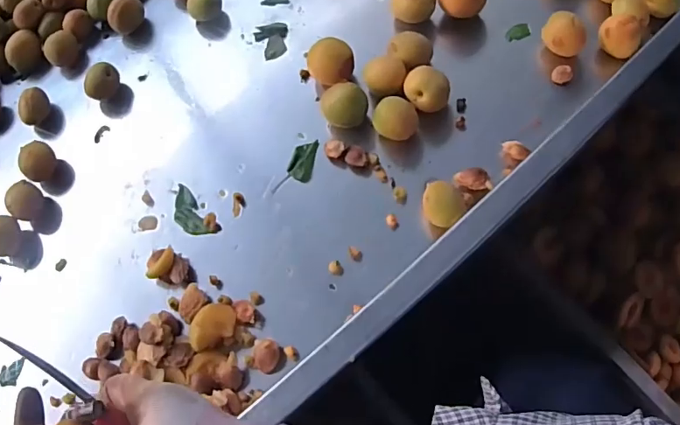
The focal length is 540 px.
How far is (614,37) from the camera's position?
492 mm

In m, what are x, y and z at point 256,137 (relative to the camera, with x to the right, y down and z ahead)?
(-0.082, -0.074, 0.522)

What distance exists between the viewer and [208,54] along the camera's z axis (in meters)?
0.580

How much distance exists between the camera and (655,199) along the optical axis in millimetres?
585

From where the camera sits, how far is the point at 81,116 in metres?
0.581

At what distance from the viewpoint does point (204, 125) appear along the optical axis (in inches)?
21.23

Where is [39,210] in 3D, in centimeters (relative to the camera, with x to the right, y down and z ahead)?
(-33.3, -0.5, 52.9)

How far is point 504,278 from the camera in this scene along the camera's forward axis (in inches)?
23.25

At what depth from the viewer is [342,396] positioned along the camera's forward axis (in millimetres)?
531

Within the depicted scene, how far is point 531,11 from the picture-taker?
56.9cm

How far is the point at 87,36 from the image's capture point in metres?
0.622
